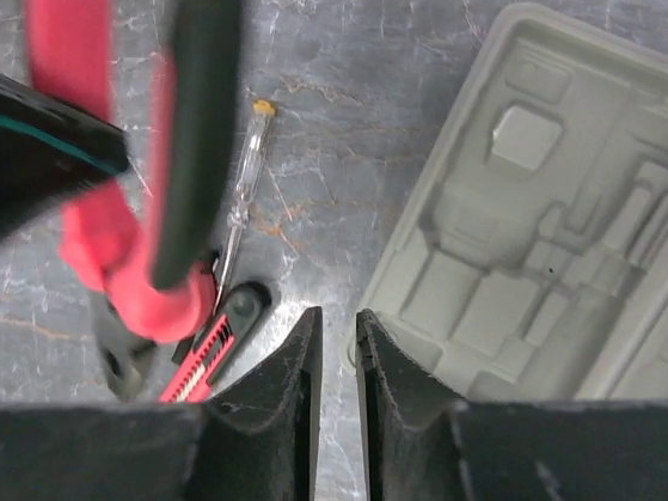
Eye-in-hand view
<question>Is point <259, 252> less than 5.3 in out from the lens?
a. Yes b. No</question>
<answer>b.</answer>
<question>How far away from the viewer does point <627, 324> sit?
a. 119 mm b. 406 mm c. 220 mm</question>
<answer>c.</answer>
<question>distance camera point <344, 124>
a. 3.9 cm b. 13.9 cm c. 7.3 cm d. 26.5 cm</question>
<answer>d.</answer>
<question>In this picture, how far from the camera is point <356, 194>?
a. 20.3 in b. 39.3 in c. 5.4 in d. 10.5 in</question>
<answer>d.</answer>
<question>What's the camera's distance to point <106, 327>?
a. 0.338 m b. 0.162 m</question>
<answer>b.</answer>
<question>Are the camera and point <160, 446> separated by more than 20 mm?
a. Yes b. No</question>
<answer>a.</answer>
